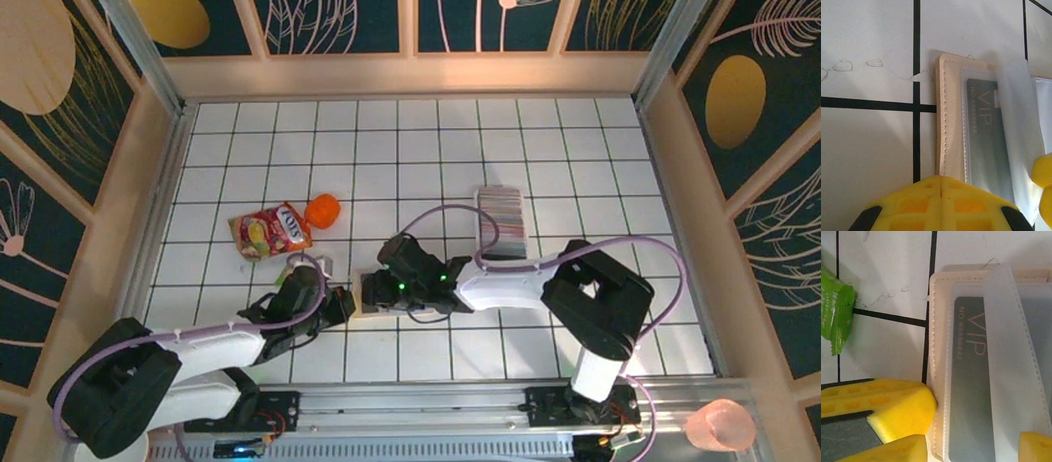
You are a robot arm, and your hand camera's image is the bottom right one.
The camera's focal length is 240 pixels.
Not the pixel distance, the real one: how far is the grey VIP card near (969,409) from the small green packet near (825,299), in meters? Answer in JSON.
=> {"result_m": 0.133}
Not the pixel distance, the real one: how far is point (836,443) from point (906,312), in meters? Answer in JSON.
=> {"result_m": 0.080}
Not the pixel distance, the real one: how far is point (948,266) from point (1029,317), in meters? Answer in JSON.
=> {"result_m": 0.054}
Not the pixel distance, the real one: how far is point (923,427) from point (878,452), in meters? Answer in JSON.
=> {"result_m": 0.051}
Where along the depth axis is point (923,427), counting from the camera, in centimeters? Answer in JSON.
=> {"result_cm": 12.6}
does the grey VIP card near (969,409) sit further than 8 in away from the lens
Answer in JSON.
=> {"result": false}
